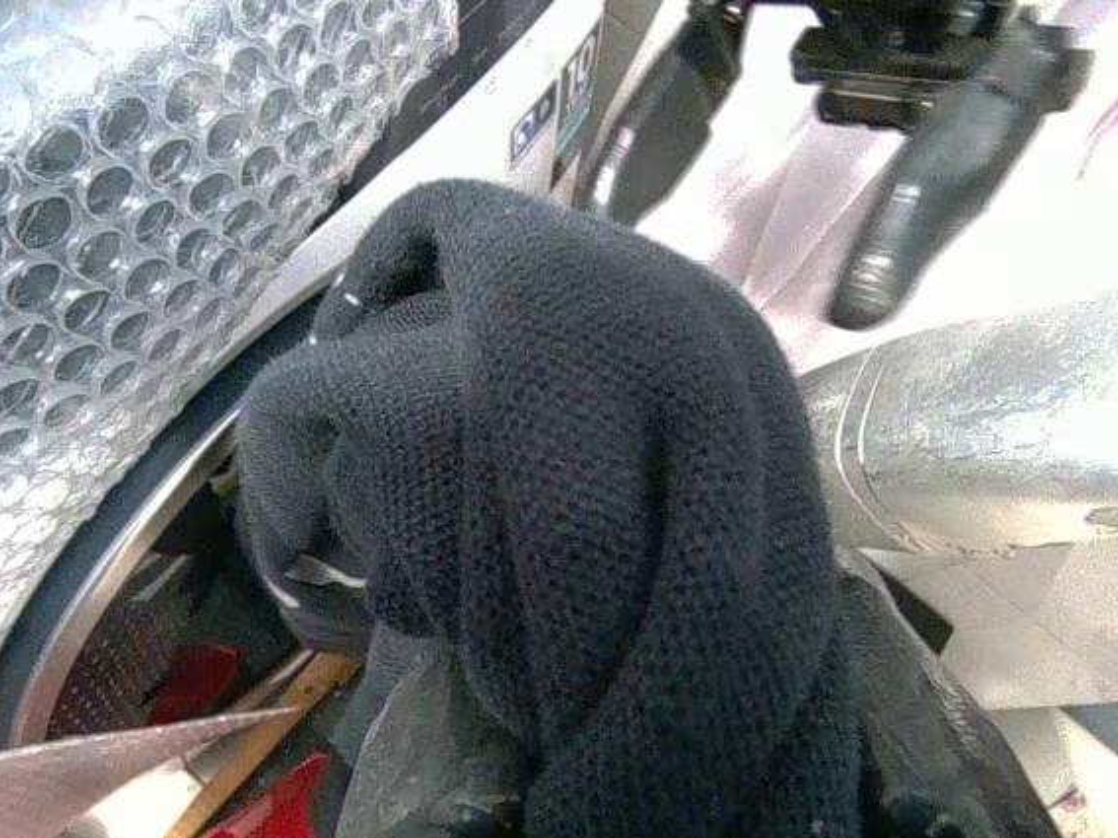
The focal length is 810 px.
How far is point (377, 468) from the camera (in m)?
0.06
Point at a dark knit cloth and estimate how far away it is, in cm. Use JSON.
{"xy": [547, 422], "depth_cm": 5.9}
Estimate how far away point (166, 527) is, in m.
0.30
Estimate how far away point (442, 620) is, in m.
0.06
